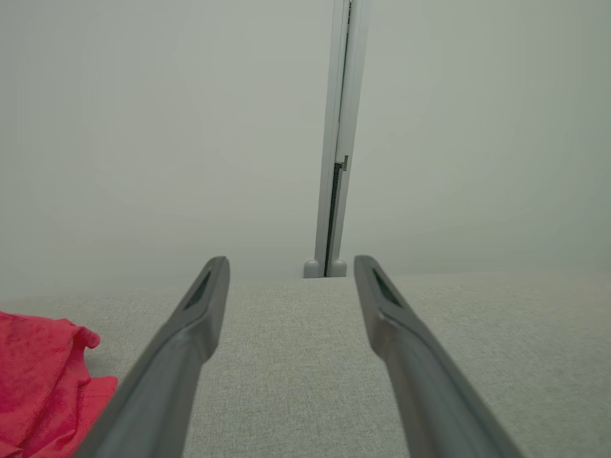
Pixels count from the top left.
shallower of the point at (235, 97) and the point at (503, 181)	point at (235, 97)
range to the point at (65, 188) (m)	0.612
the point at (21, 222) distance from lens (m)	0.615
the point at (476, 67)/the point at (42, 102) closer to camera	point at (42, 102)
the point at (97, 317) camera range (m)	0.342
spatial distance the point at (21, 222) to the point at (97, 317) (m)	0.456
